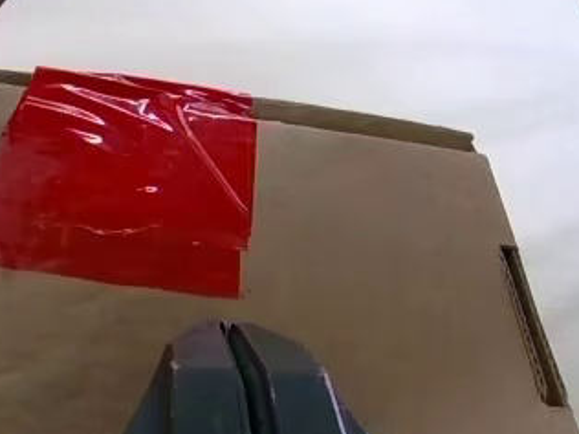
Query: What is the distance between the camera and the surface at (255, 180)?
A) 14.3 centimeters B) 7.0 centimeters C) 3.4 centimeters D) 1.7 centimeters
Result: A) 14.3 centimeters
Query: What is the distance between the camera and the surface at (114, 220)?
A) 24.2 centimeters B) 6.5 centimeters C) 12.5 centimeters
Result: C) 12.5 centimeters
Query: What is the distance between the camera and the surface at (270, 125)?
A) 7.2 centimeters B) 15.8 centimeters C) 10.6 centimeters
Result: B) 15.8 centimeters
